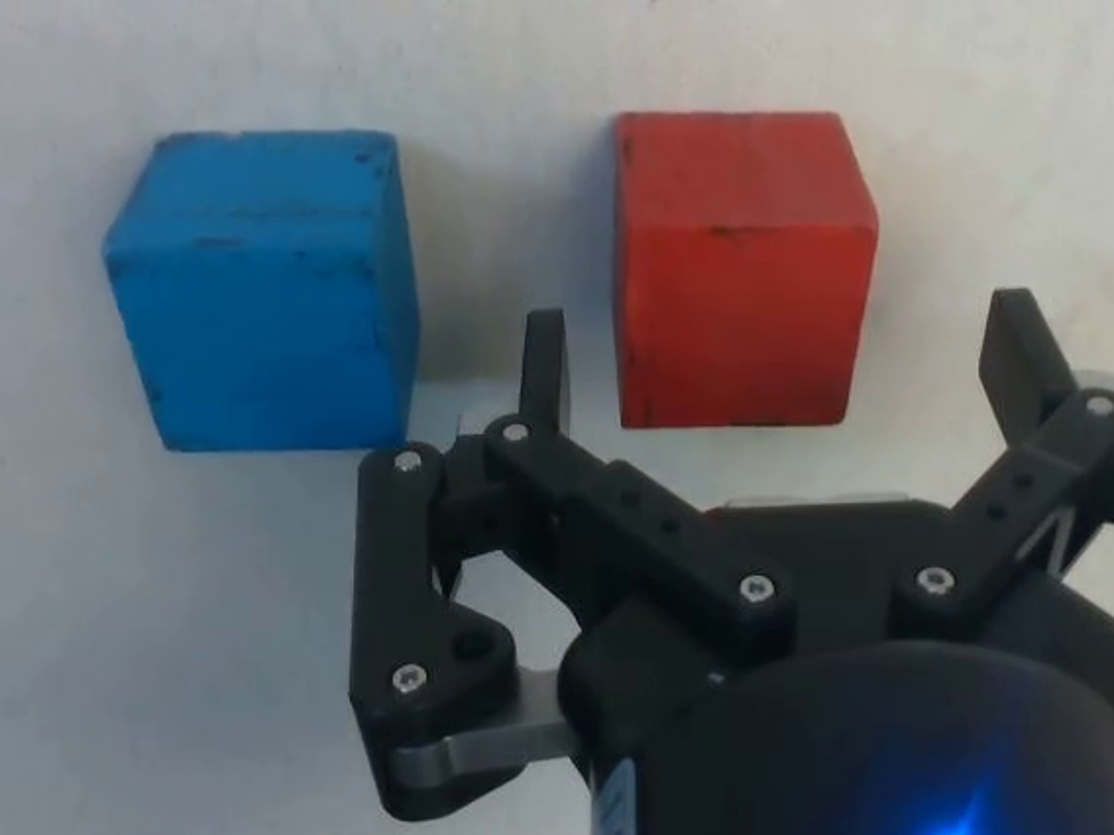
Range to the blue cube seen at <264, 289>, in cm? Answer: 22.7
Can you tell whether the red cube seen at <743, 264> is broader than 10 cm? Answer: No.
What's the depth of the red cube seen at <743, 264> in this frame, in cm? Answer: 22.9
